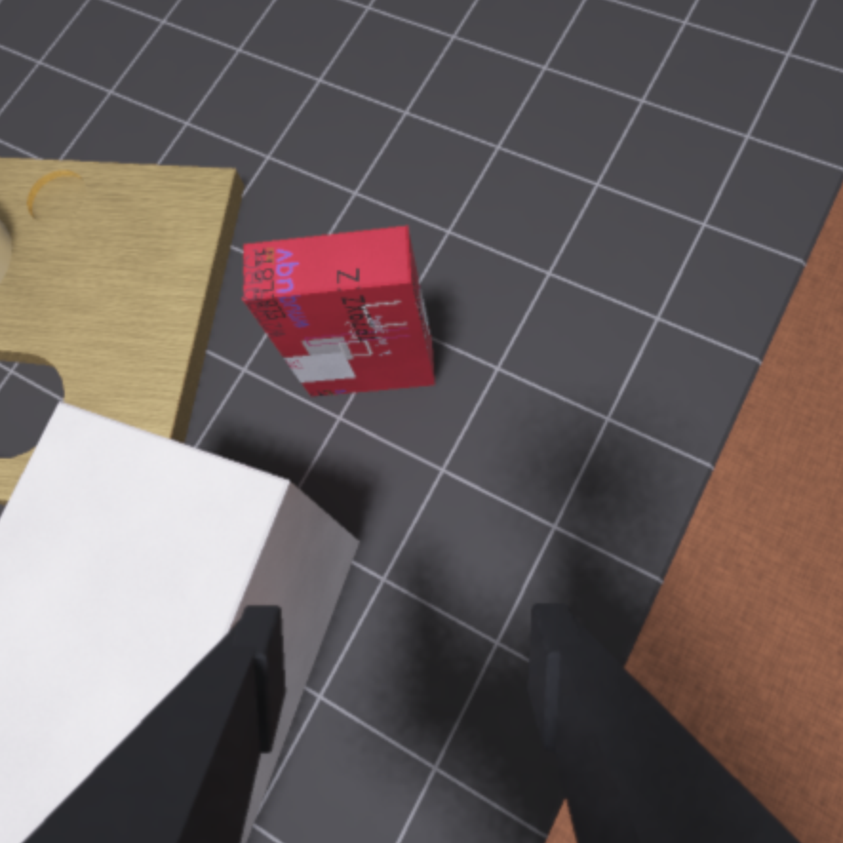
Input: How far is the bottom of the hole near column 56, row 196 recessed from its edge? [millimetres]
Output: 4
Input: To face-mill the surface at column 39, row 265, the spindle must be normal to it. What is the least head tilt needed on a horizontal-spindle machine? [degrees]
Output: 90
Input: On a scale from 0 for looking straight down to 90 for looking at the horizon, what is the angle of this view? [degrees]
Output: 18
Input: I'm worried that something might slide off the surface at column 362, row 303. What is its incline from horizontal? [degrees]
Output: 90
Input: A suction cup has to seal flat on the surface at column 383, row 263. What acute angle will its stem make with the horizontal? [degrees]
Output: 90
